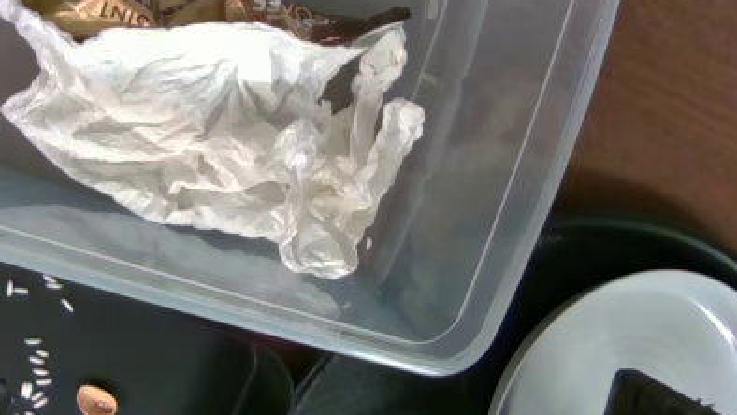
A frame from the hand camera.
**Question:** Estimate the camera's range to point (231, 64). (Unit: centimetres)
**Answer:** Approximately 23.4 centimetres

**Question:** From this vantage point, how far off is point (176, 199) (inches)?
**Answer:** Approximately 9.4 inches

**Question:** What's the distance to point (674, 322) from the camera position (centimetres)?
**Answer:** Approximately 35.3 centimetres

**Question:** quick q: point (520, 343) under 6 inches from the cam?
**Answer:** No

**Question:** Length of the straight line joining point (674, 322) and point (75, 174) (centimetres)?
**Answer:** Approximately 31.9 centimetres

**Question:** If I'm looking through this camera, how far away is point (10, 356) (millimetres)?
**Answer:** Approximately 250 millimetres

